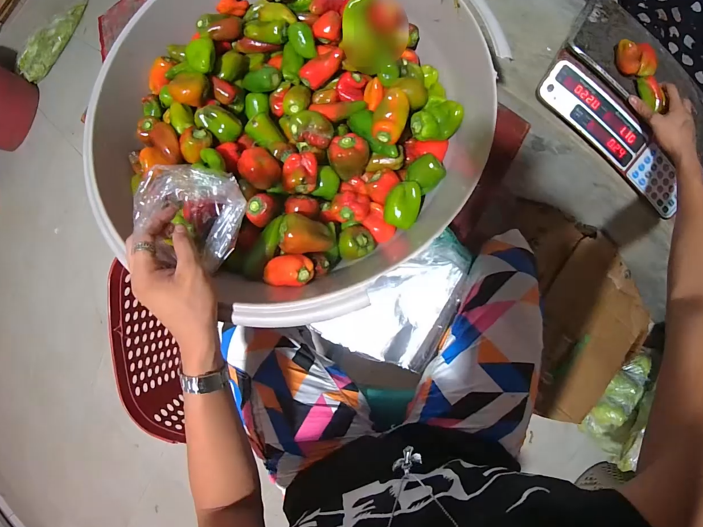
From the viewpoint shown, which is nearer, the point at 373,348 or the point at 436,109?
the point at 436,109

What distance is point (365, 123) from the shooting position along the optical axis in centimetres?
45.7

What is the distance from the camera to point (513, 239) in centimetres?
51.3

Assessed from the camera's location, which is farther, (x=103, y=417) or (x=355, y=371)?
(x=103, y=417)

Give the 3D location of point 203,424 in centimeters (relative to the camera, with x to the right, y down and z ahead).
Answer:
(-15.4, 16.8, 31.5)

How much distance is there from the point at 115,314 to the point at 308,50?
63.4 centimetres

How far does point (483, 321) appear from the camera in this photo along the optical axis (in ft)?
1.51

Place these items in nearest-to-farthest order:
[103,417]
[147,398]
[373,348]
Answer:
[373,348] → [147,398] → [103,417]

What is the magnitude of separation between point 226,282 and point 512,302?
0.41m

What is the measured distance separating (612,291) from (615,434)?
0.43 m

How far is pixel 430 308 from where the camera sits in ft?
1.72

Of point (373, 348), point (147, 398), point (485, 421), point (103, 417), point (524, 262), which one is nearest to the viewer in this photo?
point (485, 421)

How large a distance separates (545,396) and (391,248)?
634 millimetres

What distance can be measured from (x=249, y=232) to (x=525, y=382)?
1.447ft

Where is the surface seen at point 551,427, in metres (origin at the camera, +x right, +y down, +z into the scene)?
(0.607, 0.505, 0.860)

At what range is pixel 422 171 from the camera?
1.448 ft

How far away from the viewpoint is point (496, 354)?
17.68 inches

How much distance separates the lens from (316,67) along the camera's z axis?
0.45 metres

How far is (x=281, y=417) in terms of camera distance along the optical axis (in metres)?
0.47

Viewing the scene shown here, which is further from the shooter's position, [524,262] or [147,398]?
[147,398]

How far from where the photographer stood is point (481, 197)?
0.55 metres

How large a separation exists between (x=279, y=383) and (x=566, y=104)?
2.033 ft

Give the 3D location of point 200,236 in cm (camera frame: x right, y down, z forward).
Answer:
(-16.4, -2.9, 35.7)
